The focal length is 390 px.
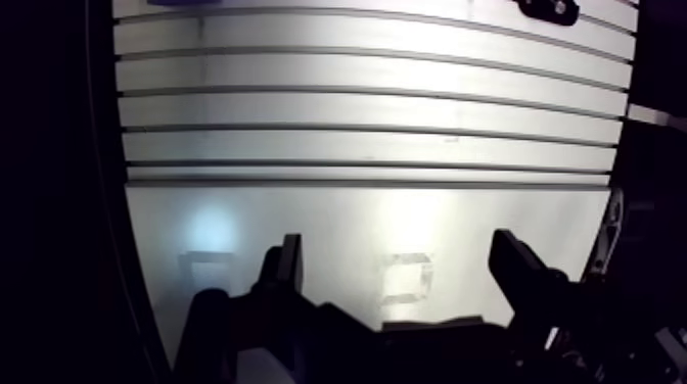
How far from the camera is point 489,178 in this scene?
55.4cm

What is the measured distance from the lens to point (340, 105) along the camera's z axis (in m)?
0.50

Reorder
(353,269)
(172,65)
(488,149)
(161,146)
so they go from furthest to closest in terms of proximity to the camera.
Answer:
(353,269) → (488,149) → (161,146) → (172,65)

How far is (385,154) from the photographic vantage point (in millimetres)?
527

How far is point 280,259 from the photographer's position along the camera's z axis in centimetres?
14.3

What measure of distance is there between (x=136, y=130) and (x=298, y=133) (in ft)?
0.74

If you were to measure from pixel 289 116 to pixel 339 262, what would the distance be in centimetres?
23.0

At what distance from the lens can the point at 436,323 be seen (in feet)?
2.15

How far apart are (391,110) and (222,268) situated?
13.18 inches

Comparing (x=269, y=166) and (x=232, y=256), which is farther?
(x=232, y=256)

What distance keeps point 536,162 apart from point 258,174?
0.42 m

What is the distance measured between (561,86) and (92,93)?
0.68 metres

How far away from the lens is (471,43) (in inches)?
18.49

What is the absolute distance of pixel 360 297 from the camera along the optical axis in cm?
61.5

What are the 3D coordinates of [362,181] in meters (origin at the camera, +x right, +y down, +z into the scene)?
(0.046, -0.020, 0.540)

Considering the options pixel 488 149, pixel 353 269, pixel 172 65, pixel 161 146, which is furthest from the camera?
pixel 353 269

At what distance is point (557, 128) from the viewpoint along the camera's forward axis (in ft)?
1.73

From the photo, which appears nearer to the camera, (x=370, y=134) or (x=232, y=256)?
(x=370, y=134)

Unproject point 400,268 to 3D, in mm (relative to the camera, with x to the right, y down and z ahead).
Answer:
(111, 112, 596)

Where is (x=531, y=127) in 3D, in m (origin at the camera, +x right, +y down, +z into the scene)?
(0.301, -0.103, 0.523)

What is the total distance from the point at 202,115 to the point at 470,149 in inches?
14.61

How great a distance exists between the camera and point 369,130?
1.687 feet

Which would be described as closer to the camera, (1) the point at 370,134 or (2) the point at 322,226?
(1) the point at 370,134
